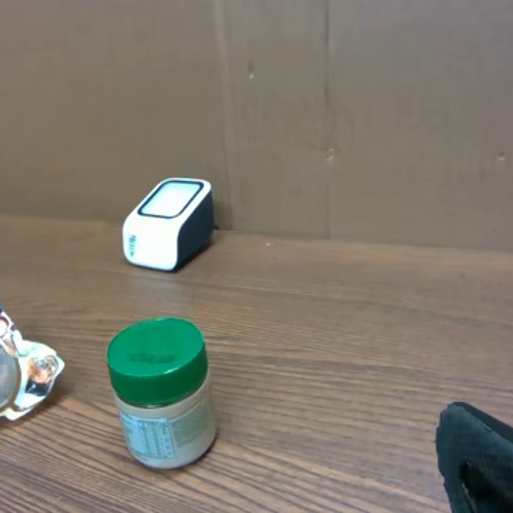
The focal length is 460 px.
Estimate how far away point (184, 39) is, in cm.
62.4
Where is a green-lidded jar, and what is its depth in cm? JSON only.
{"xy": [156, 351], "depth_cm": 30.5}
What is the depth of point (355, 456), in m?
0.312
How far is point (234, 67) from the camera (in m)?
0.609
